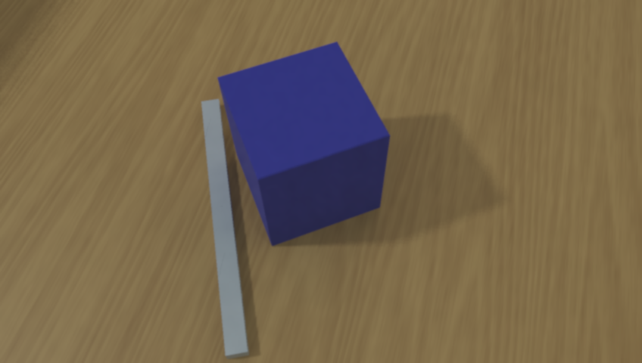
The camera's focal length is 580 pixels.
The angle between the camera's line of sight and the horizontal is 58 deg.
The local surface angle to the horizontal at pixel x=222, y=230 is 0 deg.
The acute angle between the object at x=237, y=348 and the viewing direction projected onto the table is 9 deg.
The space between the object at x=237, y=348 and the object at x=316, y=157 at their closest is 0.9 cm.
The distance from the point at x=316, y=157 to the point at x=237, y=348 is 14.3 cm.
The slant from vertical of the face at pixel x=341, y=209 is 0 deg.
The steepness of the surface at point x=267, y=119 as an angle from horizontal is 0 deg.
